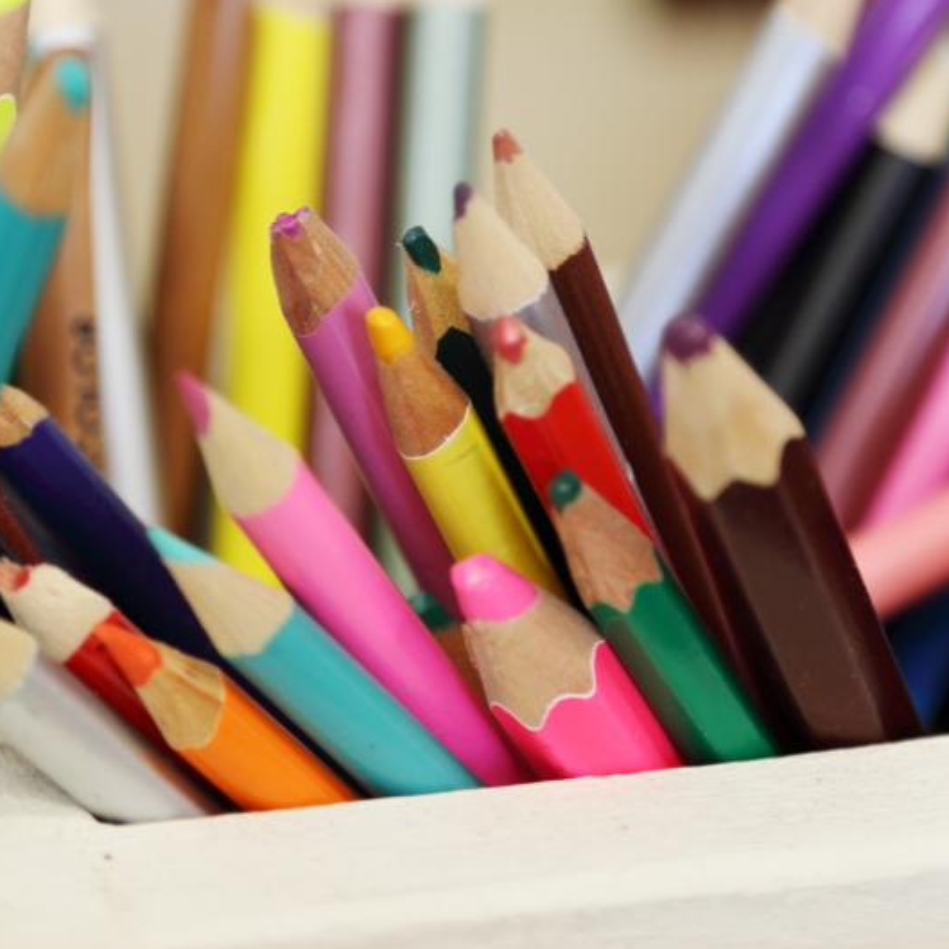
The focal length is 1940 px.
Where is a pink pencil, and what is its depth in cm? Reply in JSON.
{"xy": [339, 576], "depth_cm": 15.6}
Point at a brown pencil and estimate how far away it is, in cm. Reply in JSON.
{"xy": [200, 192], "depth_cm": 23.8}
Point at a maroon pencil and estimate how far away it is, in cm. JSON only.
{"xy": [944, 278], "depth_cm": 22.0}
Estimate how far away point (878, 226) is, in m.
0.225
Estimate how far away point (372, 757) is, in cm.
15.8
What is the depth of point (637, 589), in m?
0.152
